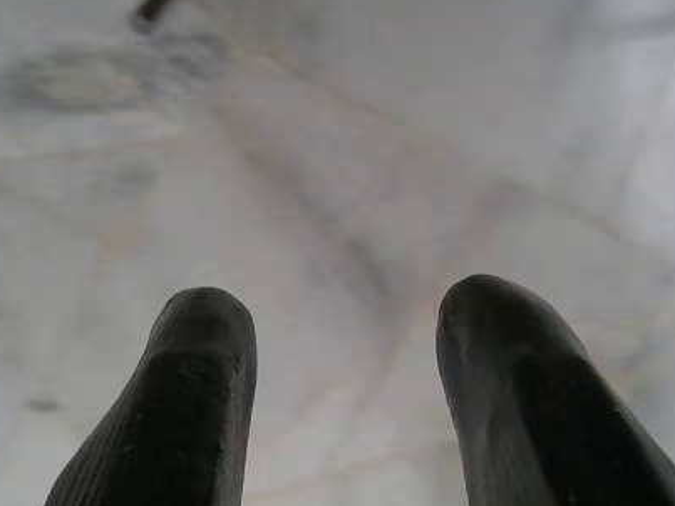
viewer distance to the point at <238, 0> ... 0.773 m.
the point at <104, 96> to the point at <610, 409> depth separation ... 0.705 m.
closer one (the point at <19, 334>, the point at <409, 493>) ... The point at <409, 493>.
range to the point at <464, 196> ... 0.676 m.
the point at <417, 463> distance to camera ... 0.633 m.
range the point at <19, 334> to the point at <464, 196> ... 0.506 m.
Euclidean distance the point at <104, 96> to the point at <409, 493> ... 0.541 m.
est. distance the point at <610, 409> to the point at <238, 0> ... 0.777 m.
